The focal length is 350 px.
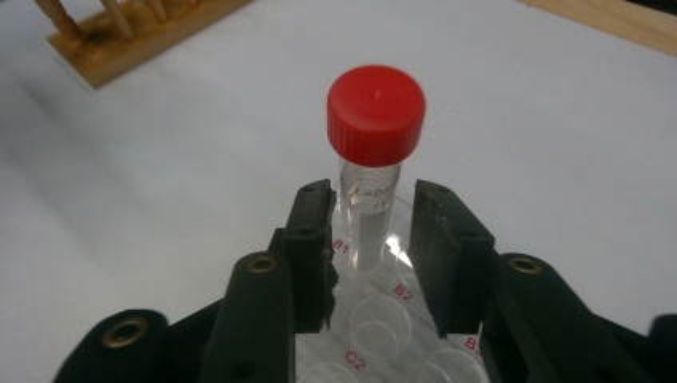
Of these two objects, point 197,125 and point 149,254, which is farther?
point 197,125

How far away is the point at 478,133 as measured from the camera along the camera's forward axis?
226 mm

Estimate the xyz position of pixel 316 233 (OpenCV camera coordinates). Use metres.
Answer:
(-0.005, 0.009, 0.076)

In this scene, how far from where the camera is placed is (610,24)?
311 millimetres

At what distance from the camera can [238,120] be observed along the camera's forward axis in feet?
0.79

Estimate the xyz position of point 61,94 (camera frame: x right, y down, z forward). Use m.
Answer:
(-0.210, -0.073, 0.262)

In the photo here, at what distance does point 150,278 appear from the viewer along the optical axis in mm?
183

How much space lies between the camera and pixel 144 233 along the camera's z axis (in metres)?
0.20

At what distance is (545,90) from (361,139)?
0.23 meters

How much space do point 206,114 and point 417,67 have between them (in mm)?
159

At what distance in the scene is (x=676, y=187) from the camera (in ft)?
0.65

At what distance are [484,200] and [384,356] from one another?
106mm

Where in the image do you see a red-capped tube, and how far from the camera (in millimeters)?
(372,150), 70 millimeters

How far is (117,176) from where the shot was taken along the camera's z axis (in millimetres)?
220

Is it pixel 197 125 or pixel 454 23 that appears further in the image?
pixel 454 23

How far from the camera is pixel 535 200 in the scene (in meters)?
0.20

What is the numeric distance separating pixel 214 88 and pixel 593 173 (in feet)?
0.85

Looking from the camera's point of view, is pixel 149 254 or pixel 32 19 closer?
pixel 149 254
